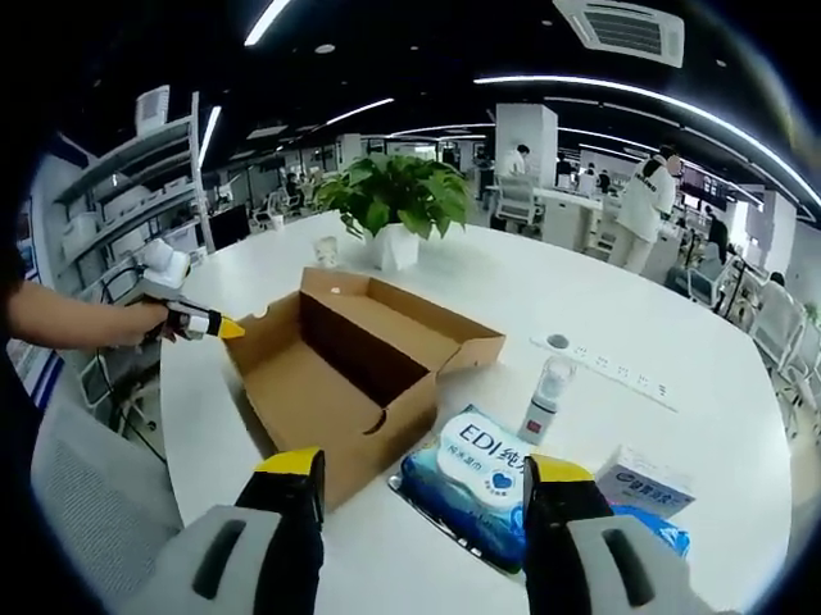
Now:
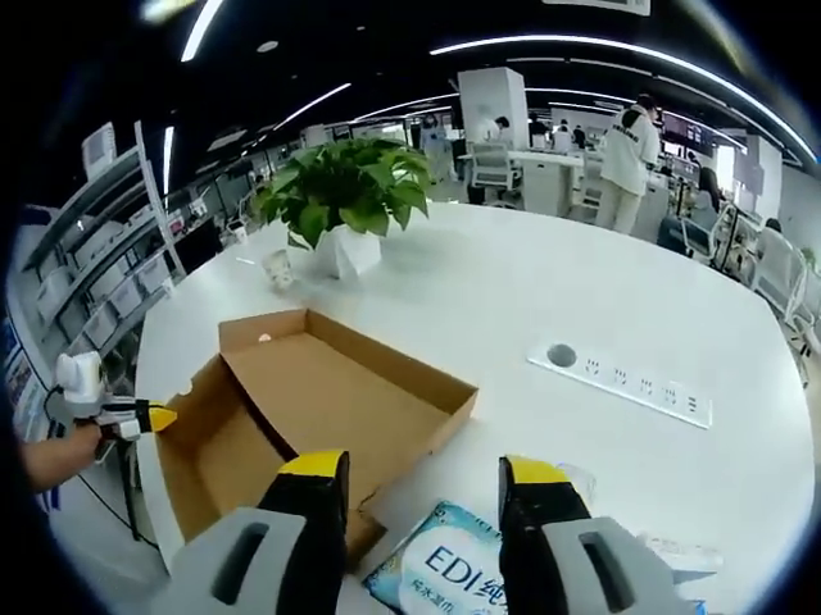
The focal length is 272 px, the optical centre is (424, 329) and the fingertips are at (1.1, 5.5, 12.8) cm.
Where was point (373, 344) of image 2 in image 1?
[426, 303]
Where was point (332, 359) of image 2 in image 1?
[390, 313]
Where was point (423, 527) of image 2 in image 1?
[458, 415]
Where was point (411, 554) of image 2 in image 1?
[448, 429]
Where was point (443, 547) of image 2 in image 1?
[472, 425]
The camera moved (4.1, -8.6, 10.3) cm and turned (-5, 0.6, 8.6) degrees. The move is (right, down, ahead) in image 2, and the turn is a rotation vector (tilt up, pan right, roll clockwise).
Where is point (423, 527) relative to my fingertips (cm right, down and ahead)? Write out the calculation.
Same point in image 1: (458, 415)
Lens distortion: too large to triangulate
Depth by eye ≈ 15.8 cm
Right of the camera ≈ 0.0 cm
Down from the camera ≈ 14.3 cm
Offset = (right, down, depth) - fingertips = (0.0, 14.3, 15.8) - (1.1, 5.5, 12.8) = (-1.1, 8.8, 3.0) cm
If I closed now, would that point be between the fingertips? no
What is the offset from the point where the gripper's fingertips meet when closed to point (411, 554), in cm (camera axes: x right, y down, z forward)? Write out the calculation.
Same point in image 1: (448, 429)
Lens distortion: too large to triangulate
Depth by eye ≈ 13.6 cm
Right of the camera ≈ -0.9 cm
Down from the camera ≈ 15.2 cm
Offset = (right, down, depth) - fingertips = (-0.9, 15.2, 13.6) - (1.1, 5.5, 12.8) = (-2.0, 9.7, 0.8) cm
If I closed now, would that point be between the fingertips? no
